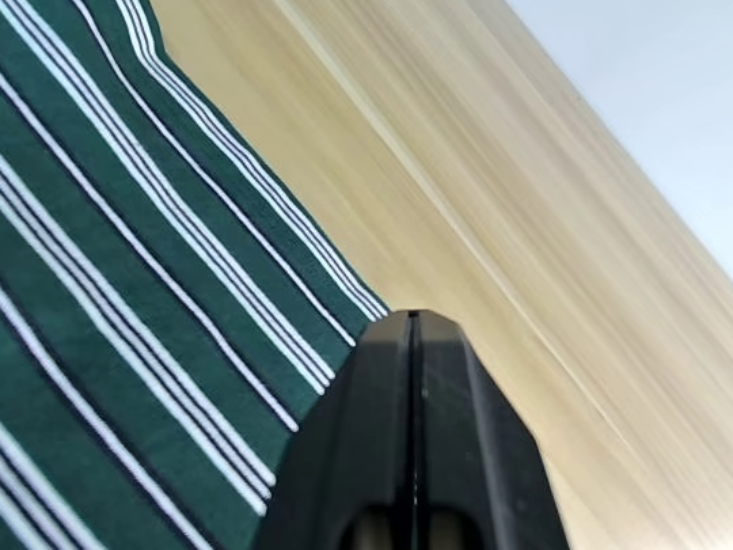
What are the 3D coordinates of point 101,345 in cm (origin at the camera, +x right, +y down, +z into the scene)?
(-7.6, 2.0, 12.0)

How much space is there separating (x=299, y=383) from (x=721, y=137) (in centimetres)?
48.3

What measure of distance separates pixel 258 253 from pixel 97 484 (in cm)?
9.7

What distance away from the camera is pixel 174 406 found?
0.401 ft

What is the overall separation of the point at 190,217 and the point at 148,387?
71 mm

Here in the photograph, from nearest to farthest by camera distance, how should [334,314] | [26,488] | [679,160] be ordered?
[26,488] < [334,314] < [679,160]

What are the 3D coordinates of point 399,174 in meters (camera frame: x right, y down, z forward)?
(0.022, -0.066, 0.272)

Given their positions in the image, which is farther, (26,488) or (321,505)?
(26,488)

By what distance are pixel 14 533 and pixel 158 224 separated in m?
0.10

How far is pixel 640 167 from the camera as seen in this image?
17.74 inches

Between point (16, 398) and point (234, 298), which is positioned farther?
point (234, 298)

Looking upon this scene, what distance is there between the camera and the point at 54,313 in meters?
0.12

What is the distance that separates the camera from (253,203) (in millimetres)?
187

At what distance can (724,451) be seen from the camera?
12.65 inches

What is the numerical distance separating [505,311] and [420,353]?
0.678 feet

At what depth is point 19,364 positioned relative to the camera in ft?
0.35

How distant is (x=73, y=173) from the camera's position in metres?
0.14

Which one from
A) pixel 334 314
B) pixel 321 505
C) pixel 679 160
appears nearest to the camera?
pixel 321 505

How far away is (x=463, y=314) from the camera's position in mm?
237

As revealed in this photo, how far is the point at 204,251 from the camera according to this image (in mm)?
160

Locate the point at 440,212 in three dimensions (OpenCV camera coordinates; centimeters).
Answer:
(5.0, -4.2, 27.6)

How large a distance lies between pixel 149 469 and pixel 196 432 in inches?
0.58

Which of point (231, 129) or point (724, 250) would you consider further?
point (724, 250)
